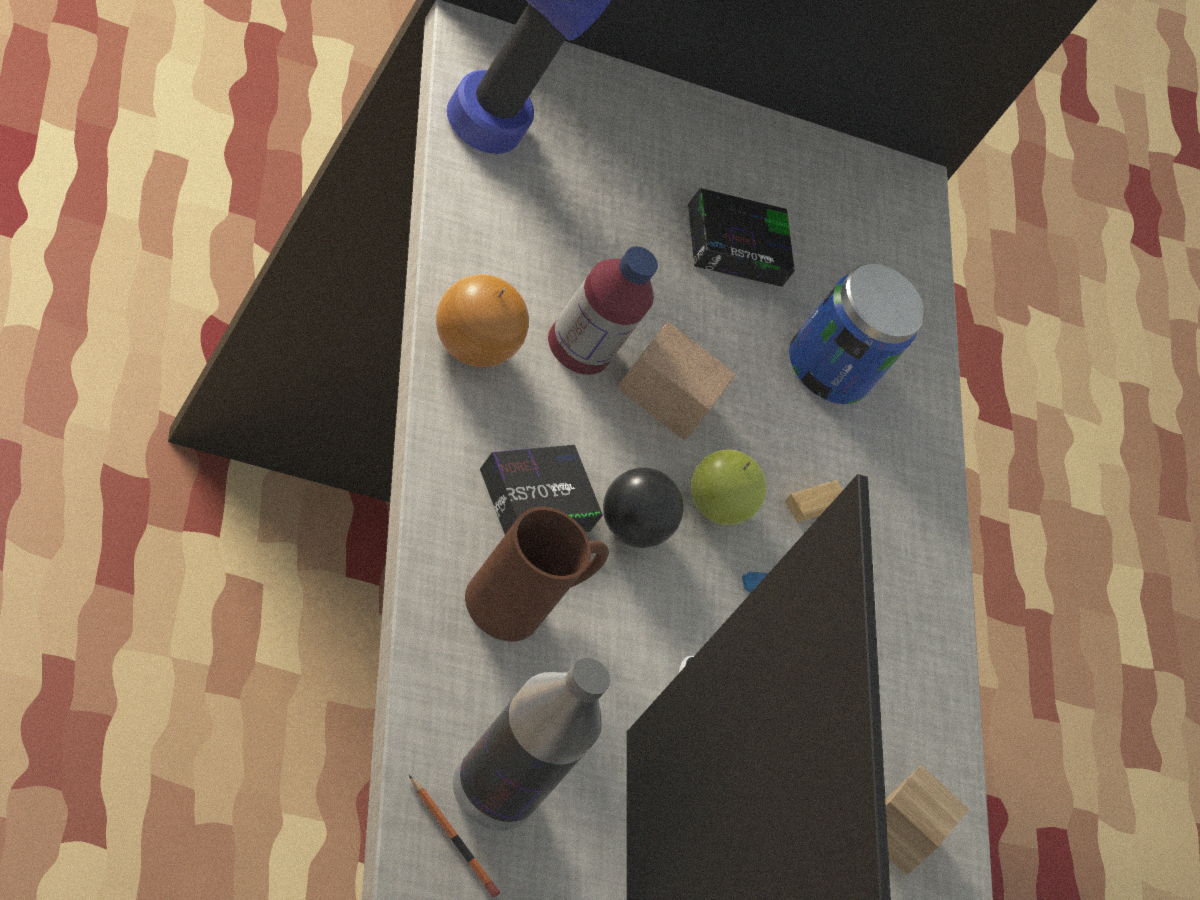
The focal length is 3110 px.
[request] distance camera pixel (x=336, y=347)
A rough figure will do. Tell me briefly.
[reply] Maybe 11 ft.
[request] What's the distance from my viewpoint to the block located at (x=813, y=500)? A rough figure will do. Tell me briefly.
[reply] Maybe 9 ft.
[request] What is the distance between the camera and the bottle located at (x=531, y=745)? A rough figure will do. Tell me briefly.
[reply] Looks like 8 ft.
